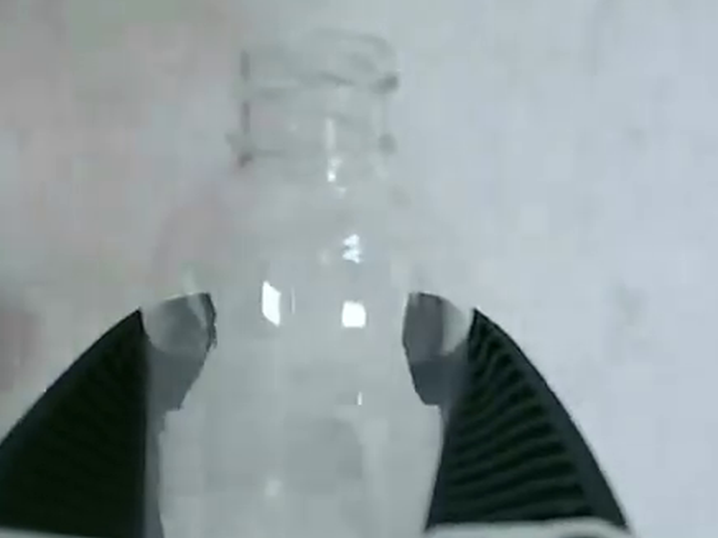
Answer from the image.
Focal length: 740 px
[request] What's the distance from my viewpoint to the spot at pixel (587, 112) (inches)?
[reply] It's 6.6in away.
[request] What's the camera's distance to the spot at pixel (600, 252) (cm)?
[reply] That's 18.8cm.
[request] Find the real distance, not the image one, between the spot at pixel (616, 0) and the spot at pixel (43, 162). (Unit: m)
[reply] Approximately 0.134m.
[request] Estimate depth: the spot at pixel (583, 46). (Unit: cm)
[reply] I'd estimate 15.9cm.
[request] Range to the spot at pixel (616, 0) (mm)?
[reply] Around 154mm.
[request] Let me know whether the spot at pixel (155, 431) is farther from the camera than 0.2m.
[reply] no
